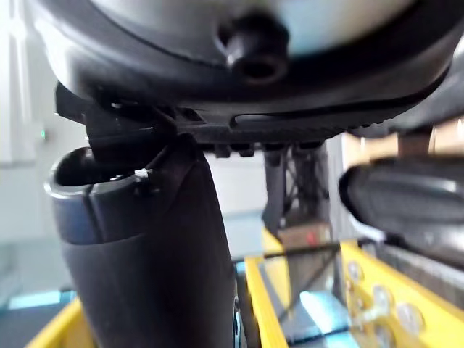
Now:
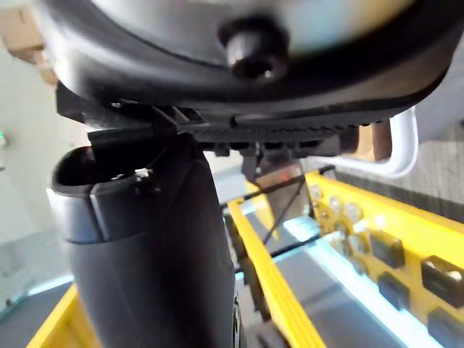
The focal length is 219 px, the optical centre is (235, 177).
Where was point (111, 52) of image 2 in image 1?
moved
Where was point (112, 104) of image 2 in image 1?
on the gripper
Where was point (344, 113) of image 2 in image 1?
on the gripper
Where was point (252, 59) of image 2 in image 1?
on the gripper
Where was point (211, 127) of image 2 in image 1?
on the gripper
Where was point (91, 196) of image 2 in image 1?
on the gripper
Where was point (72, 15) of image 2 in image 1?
moved
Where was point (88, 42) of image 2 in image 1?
moved
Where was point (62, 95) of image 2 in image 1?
on the gripper
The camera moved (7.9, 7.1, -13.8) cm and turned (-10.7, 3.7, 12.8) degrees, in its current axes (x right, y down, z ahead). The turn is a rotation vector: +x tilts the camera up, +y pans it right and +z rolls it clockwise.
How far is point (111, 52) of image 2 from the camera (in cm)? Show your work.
Same point in image 1: it moved, so can't triangulate
Depth by eye ≈ 5.1 cm
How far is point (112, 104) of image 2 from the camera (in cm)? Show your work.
Same point in image 1: it moves with the camera, so can't triangulate
Depth by eye ≈ 6.5 cm
